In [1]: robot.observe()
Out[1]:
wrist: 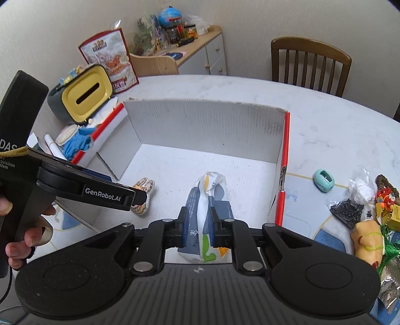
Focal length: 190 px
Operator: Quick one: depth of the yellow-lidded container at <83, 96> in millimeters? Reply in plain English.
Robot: It's 448 mm away.
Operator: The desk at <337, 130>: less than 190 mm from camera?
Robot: No.
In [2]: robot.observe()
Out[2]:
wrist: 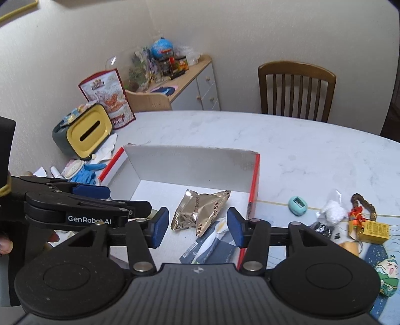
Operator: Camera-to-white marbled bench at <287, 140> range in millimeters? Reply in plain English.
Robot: Its depth is about 443 mm.
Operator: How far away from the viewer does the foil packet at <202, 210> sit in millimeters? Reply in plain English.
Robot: 298 mm from the camera.
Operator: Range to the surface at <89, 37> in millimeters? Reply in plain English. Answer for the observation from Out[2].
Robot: I'd say 581 mm.
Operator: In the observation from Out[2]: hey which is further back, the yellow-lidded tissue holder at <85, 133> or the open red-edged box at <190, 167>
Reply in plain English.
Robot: Probably the yellow-lidded tissue holder.
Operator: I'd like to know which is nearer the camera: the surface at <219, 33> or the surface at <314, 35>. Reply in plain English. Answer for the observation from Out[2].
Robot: The surface at <314, 35> sits closer.
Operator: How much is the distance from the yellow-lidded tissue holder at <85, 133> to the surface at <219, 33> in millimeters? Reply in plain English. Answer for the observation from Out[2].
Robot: Somewhere around 918 mm.
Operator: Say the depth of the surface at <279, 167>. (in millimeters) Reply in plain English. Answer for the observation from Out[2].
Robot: 389 mm.
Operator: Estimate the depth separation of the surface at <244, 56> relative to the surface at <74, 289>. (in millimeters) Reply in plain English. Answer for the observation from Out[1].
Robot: The surface at <244, 56> sits 948 mm further back.
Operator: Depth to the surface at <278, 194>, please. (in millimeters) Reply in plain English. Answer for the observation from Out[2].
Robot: I'd estimate 346 mm.
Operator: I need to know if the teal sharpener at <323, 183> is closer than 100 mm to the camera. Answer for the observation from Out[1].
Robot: No.
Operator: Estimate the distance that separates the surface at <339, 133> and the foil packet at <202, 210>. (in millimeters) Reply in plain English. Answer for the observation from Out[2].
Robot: Best guess: 450 mm.
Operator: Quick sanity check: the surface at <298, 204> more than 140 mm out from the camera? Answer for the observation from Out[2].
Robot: Yes.
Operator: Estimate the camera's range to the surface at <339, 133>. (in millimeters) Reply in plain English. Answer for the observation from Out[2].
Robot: 420 mm from the camera.
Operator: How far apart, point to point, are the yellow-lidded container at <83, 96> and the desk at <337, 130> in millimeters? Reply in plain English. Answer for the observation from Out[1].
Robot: 668 mm or so.
